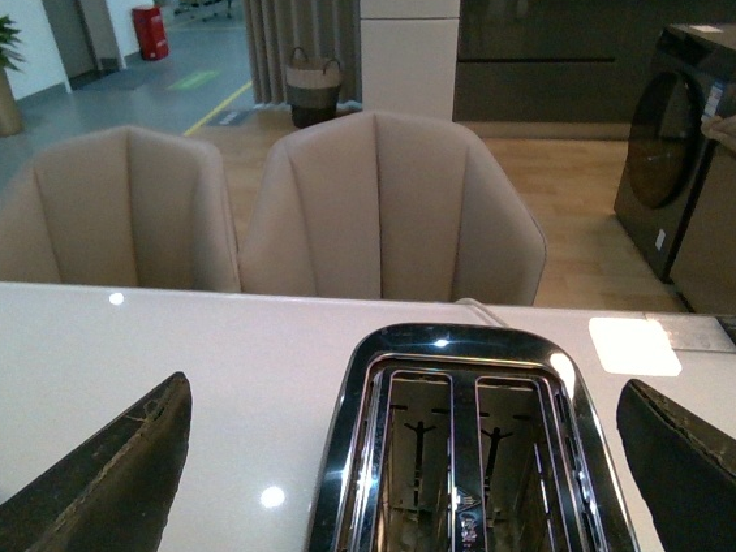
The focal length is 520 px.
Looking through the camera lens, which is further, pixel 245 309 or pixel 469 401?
pixel 245 309

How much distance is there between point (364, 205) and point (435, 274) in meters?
0.17

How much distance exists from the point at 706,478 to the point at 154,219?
88.8 cm

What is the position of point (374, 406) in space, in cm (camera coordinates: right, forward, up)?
(0.4, 31.4, -7.9)

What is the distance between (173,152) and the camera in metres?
0.83

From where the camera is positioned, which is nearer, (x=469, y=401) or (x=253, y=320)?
(x=469, y=401)

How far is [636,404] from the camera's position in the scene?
0.10 m

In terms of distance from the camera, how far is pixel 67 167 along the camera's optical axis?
2.815ft

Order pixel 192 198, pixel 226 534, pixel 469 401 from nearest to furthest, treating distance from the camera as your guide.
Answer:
pixel 469 401
pixel 226 534
pixel 192 198

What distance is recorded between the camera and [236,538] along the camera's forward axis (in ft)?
1.43

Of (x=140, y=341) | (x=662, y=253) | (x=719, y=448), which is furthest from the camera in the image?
(x=662, y=253)

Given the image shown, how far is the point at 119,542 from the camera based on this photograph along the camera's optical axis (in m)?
0.07

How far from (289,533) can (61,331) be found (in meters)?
0.44

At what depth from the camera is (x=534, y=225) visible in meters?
0.84

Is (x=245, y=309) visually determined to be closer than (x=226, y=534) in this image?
No

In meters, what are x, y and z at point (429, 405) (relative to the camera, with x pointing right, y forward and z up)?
(0.040, 0.341, -0.085)

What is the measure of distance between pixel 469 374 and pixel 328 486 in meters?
0.12

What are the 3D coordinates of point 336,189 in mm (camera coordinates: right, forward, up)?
(-52, 865, 144)

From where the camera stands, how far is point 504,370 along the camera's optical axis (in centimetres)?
33.1

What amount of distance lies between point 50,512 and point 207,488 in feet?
1.50

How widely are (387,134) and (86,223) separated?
0.53 m

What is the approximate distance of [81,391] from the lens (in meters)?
0.58

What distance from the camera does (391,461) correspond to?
351 millimetres
